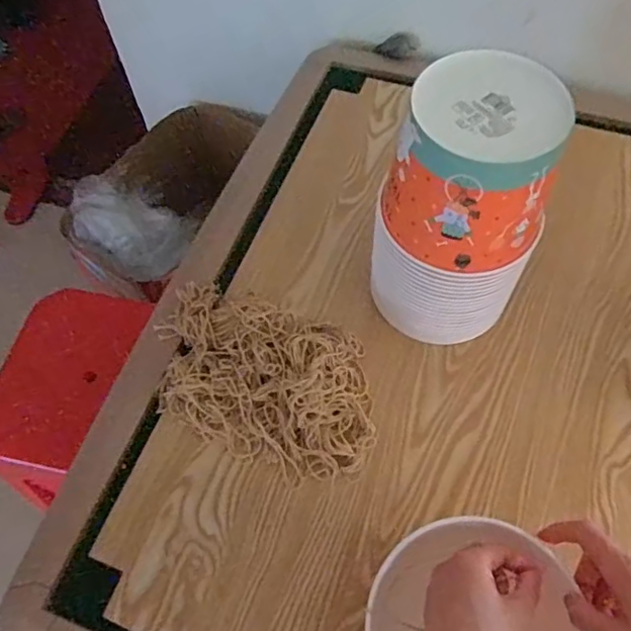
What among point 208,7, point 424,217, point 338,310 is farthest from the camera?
point 208,7

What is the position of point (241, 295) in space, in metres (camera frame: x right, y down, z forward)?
(-0.089, -0.024, 0.692)

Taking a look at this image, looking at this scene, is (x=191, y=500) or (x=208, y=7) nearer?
(x=191, y=500)

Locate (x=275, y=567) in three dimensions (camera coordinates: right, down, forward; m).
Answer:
(-0.040, 0.250, 0.572)

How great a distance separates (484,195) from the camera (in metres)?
0.460

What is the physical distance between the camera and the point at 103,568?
22.26 inches

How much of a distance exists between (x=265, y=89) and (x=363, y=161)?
0.465 metres

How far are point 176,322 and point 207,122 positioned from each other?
62.1 cm

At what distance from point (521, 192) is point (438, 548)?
351 mm

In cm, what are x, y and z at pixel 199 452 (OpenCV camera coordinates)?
(-12.3, 14.5, 61.2)

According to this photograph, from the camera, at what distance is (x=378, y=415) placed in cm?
63.0

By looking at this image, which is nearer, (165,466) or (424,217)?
(424,217)

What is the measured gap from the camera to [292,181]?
794mm

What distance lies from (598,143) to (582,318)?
0.277m

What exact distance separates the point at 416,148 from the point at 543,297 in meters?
0.318

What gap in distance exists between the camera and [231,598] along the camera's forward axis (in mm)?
561

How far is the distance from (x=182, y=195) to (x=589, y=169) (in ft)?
2.333

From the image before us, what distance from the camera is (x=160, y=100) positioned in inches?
48.20

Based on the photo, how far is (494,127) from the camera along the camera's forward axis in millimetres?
464

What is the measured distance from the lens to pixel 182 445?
24.25 inches

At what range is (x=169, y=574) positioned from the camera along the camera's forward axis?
56.7cm

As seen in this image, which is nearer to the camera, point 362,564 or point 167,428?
point 362,564

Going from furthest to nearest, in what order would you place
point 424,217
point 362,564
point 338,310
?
point 338,310 → point 362,564 → point 424,217
